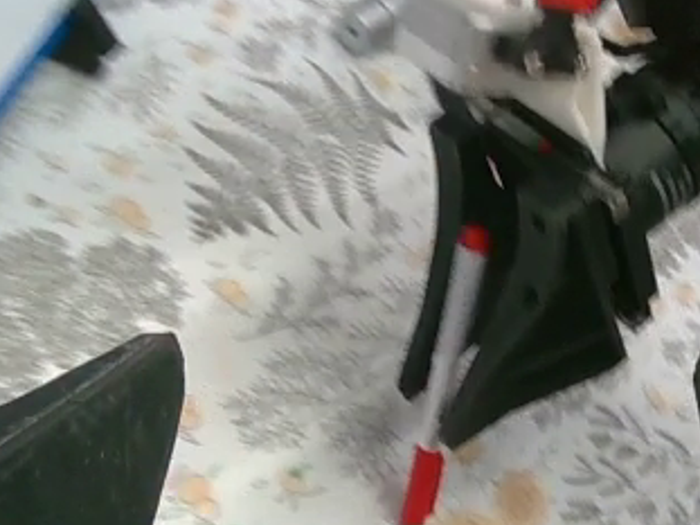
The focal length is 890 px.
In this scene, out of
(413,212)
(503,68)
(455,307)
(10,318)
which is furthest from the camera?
(413,212)

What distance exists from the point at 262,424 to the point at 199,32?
8.74 inches

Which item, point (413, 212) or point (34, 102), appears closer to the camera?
point (34, 102)

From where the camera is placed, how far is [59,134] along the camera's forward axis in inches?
16.67

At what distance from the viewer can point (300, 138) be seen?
0.480 meters

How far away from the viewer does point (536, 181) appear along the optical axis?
294mm

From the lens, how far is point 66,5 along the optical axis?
42.0 centimetres

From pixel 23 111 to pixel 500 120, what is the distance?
23.2 centimetres

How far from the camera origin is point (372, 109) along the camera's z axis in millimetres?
513

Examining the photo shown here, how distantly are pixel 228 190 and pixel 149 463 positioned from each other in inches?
12.35

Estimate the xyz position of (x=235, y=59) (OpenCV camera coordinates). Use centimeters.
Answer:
(-6.1, -11.0, 48.9)

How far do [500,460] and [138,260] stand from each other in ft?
0.642

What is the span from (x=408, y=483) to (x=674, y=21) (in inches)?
8.63

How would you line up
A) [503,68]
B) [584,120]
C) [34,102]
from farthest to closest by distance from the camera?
[34,102]
[584,120]
[503,68]

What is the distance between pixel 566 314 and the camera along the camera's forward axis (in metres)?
0.319

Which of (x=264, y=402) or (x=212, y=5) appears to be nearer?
(x=264, y=402)

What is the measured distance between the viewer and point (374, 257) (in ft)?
1.510

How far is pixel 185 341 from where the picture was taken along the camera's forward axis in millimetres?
397

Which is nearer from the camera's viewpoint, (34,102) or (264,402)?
(264,402)

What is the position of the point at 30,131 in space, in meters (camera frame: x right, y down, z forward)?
(-0.144, -0.060, 0.418)

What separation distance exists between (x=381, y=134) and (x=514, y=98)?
220 millimetres

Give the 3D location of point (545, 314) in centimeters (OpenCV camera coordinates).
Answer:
(7.1, 1.9, 31.3)

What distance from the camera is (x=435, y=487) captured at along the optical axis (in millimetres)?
385
